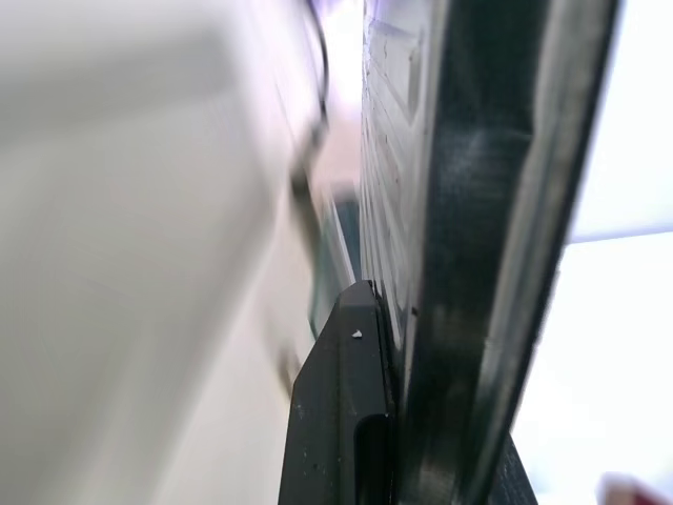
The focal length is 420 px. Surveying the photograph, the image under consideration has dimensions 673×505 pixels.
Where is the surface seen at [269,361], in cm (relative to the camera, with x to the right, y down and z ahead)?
(-4.3, 6.9, 26.7)

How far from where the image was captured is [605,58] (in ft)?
0.140

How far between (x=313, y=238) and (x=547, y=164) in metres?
0.317

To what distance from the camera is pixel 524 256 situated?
0.048 metres

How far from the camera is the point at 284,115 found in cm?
35.9

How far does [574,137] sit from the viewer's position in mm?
44

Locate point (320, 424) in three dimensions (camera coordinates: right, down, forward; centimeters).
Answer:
(-0.2, 2.6, 6.2)

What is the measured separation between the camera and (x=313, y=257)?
370 mm

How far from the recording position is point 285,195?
336 millimetres

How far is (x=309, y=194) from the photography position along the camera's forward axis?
0.338m

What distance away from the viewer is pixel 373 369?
0.066 metres

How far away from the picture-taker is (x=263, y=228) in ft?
0.949

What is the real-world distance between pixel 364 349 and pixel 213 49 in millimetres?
229

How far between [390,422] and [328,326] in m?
0.021

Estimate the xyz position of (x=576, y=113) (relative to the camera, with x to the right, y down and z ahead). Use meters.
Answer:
(0.025, -0.015, 0.043)
